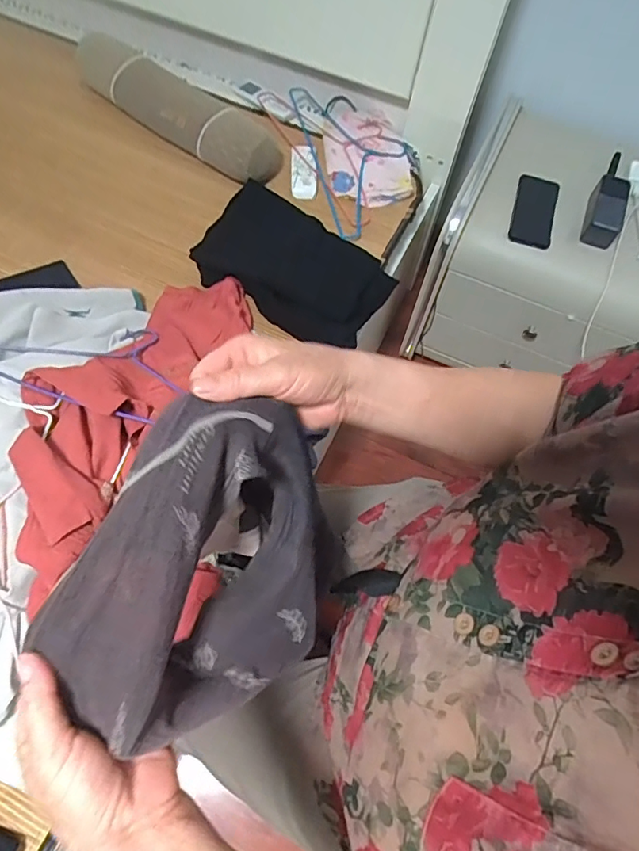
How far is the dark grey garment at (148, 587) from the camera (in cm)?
33.9
